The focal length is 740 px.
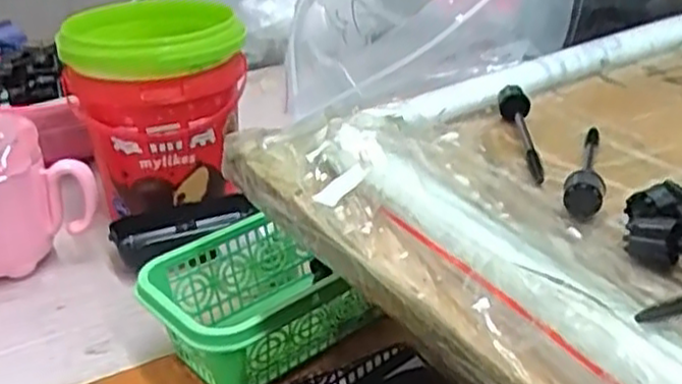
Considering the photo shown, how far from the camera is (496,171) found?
325 mm

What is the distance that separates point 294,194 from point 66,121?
1.250 feet

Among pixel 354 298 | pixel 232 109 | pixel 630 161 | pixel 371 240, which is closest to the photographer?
pixel 371 240

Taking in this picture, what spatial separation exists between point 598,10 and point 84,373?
1.403 ft

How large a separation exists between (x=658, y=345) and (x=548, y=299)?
34mm

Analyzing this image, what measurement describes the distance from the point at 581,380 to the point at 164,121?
388 millimetres

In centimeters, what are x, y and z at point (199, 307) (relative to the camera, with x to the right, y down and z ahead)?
(-8.6, 7.0, 44.7)

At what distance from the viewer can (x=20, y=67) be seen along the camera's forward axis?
680 millimetres

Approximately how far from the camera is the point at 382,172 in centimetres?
30.9

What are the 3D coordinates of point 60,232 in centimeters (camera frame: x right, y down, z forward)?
(-20.5, 3.0, 53.6)

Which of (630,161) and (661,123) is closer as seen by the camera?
(630,161)

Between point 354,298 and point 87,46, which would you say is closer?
point 354,298

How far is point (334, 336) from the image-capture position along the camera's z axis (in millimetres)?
432

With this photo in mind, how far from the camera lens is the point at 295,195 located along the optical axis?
1.071 ft

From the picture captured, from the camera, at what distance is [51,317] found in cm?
47.9

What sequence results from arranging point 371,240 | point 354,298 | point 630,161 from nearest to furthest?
point 371,240, point 630,161, point 354,298

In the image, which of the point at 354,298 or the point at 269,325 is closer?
the point at 269,325

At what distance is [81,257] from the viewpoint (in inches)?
21.39

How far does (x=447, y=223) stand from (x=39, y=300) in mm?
334

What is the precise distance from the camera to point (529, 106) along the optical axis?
38.0 centimetres

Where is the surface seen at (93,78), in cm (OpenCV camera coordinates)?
(-17.3, -7.9, 51.2)

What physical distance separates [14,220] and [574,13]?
42.9cm

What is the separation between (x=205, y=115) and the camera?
0.533 m
